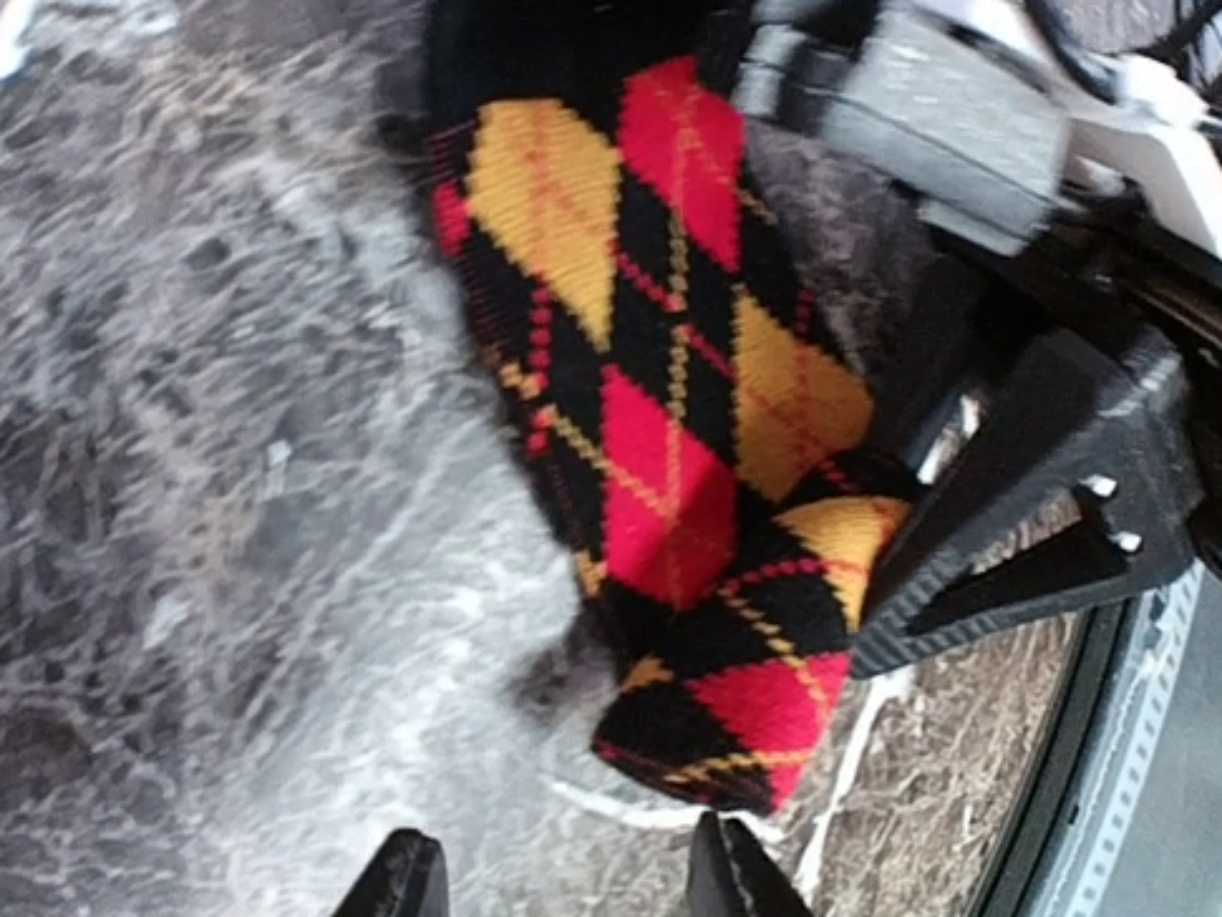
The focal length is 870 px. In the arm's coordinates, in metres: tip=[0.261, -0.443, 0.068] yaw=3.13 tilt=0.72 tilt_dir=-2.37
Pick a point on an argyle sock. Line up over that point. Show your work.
Argyle sock: at (689, 414)
Spot straight below the gripper: (403, 745)
Error right in the picture ≈ 0.056 m
Error up in the picture ≈ 0.057 m
Picture right, in the arm's axes = (cos(yaw), sin(yaw)) = (cos(3.13), sin(3.13)) = (-1.000, 0.012)
Picture up, in the arm's axes = (-sin(yaw), cos(yaw)) = (-0.012, -1.000)
Move = error right × picture right + error up × picture up = 0.056 × (-1.000, 0.012) + 0.057 × (-0.012, -1.000) = (-0.057, -0.056) m
Goal = tip + move = (0.261, -0.443) + (-0.057, -0.056) = (0.204, -0.499) m
Length of the move = √((-0.057)² + (-0.056)²) = 0.080 m
Already lined up (within 0.02 m)? 0.080 ≥ 0.02, so no
